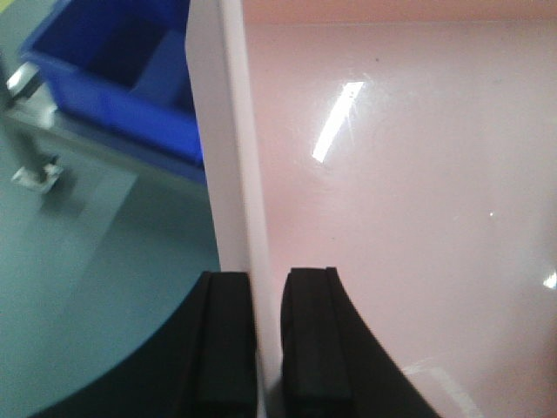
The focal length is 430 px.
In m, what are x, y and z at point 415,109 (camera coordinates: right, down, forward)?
(0.076, -0.042, 0.226)

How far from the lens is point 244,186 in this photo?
0.12m

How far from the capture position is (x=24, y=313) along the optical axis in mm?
1051

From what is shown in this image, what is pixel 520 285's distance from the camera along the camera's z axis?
9.08 inches

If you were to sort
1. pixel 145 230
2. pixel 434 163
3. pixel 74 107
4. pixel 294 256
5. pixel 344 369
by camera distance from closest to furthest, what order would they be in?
pixel 344 369 → pixel 294 256 → pixel 434 163 → pixel 74 107 → pixel 145 230

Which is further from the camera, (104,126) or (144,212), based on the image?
(144,212)

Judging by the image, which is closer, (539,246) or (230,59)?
(230,59)

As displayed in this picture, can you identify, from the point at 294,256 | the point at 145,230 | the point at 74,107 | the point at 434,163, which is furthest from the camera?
the point at 145,230

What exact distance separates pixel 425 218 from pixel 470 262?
34mm

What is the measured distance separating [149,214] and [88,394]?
1.20 m

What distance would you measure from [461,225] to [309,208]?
0.09 metres

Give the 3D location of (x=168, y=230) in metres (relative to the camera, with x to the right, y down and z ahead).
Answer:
(-0.289, 0.116, 1.222)

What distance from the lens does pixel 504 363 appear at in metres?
0.22

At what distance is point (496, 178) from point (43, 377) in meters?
1.09

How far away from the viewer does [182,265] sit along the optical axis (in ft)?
3.87

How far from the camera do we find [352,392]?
0.07 metres

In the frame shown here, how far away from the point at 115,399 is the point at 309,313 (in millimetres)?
40

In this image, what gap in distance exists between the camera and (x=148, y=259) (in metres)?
1.17

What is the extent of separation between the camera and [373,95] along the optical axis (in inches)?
8.72

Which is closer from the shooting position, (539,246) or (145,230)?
(539,246)

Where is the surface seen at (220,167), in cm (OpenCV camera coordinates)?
(-1.7, -0.8, 15.0)

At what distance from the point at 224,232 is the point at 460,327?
137 mm

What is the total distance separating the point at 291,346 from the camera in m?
0.08
